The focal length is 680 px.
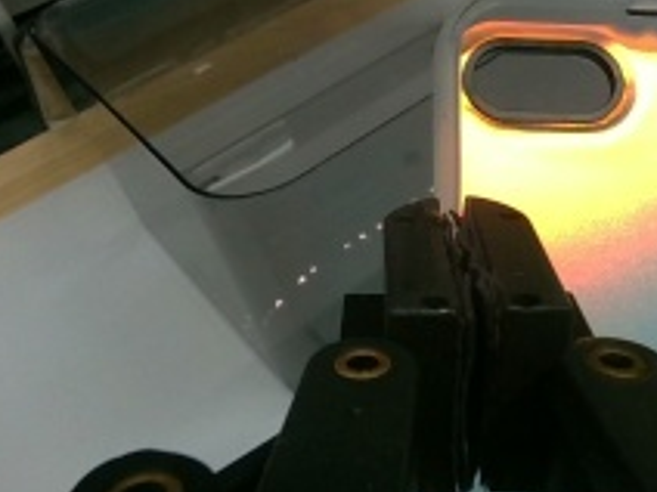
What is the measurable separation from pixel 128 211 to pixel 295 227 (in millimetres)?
178

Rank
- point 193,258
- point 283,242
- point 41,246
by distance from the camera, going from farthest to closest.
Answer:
point 41,246, point 193,258, point 283,242

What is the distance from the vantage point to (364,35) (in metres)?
0.384

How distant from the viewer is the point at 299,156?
33.5 cm

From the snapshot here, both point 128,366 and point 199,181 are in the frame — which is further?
point 199,181

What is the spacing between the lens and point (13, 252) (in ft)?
1.083

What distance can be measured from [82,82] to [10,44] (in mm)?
1535

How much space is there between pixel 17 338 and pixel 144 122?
115 millimetres

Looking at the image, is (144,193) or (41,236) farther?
(41,236)

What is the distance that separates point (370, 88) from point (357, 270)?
0.186m

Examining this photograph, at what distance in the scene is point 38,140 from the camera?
1.372 ft

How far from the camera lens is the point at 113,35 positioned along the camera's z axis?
0.296 metres

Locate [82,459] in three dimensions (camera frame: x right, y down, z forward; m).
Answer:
(-0.085, 0.074, 0.242)

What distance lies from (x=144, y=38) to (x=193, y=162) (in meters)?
0.067

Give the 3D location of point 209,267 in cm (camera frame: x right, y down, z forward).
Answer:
(-3.8, 0.7, 22.2)

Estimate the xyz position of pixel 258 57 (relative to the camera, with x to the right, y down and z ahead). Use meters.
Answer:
(-0.035, -0.097, 0.349)

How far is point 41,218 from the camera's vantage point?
0.343 m

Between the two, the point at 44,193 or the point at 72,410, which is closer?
the point at 72,410

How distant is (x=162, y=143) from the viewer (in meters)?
0.365

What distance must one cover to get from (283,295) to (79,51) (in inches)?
6.41

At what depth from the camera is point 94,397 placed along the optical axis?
26.0 cm

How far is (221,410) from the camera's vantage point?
243 mm

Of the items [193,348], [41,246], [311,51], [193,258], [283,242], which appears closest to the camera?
[283,242]
